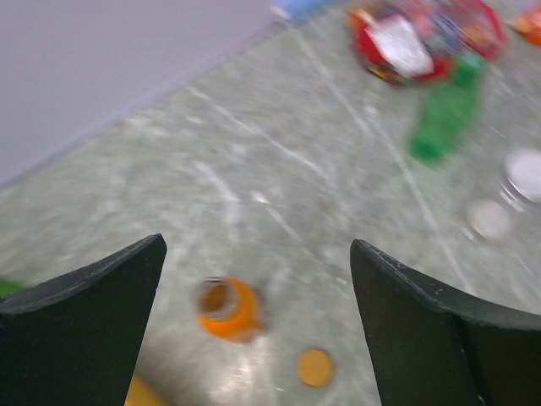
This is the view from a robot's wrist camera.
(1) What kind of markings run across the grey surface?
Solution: Pale, vein-like streaks
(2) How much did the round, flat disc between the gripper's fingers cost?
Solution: The photo can't show what the disc cost.
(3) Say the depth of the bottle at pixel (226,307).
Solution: 0.305 m
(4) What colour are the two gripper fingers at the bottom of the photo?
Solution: Black
